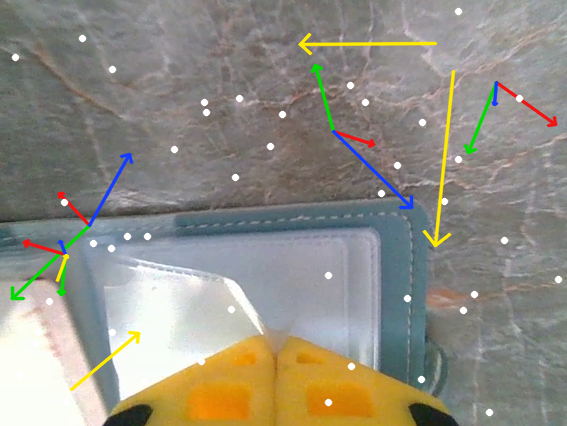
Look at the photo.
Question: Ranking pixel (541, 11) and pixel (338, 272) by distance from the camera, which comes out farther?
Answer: Pixel (338, 272).

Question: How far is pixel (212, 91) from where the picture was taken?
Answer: 8.8 centimetres.

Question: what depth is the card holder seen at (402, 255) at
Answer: 10.1 centimetres.

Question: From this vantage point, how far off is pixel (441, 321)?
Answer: 11.0 centimetres.

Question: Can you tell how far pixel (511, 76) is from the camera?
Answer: 8.4 centimetres.

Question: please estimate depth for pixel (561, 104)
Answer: 8.5 centimetres.

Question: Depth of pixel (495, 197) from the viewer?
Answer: 9.5 centimetres.

